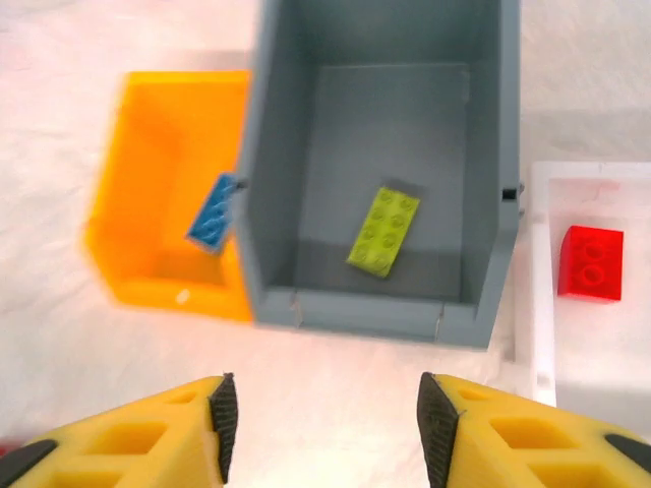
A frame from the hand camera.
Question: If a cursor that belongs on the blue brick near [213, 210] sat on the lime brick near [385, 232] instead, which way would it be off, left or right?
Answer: Right.

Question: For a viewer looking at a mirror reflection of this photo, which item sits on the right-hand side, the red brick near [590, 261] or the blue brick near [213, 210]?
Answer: The blue brick.

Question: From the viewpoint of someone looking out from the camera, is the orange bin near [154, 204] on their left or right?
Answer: Left.

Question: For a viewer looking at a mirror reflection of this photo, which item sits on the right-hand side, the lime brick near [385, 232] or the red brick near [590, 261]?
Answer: The lime brick.

